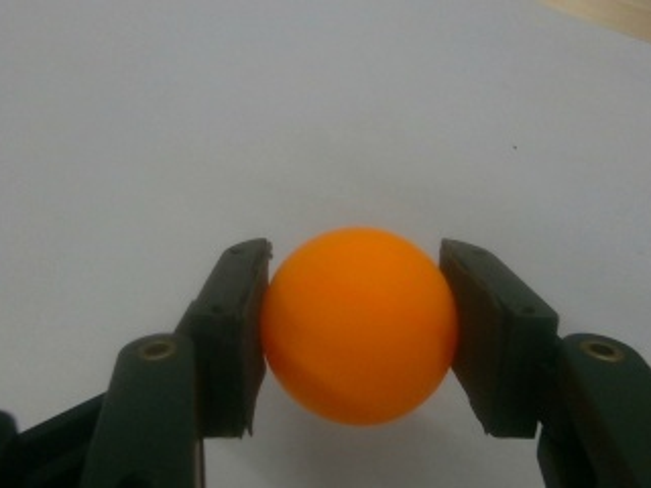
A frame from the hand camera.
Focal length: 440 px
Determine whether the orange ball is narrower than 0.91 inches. No.
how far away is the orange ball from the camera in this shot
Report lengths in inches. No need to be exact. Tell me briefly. Roughly 3 inches from the viewpoint.
